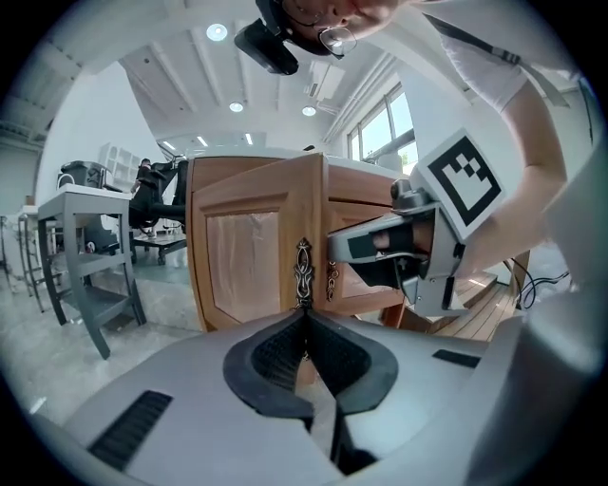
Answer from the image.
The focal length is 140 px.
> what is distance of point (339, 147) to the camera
around 575.5 centimetres
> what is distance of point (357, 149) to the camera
around 511.9 centimetres
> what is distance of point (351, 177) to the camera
around 30.9 centimetres
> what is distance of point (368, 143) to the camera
around 443.0 centimetres
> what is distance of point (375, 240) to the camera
around 13.1 centimetres
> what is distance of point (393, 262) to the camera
around 16.2 centimetres
